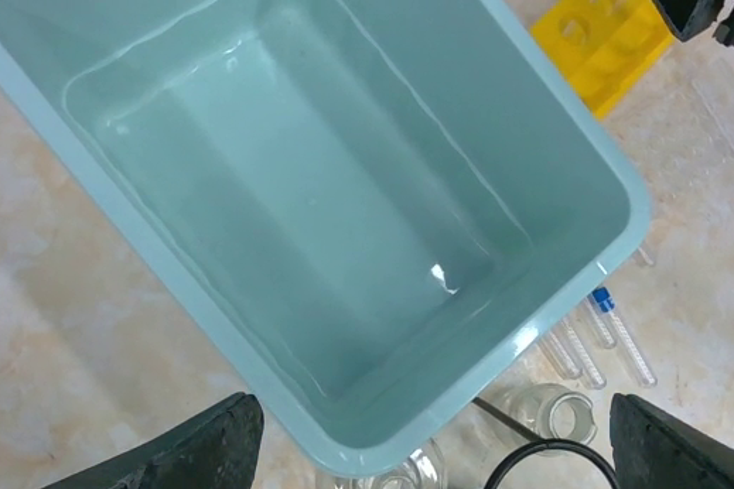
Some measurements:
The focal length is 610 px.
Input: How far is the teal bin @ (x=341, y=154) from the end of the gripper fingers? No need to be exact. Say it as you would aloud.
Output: thirty-one centimetres
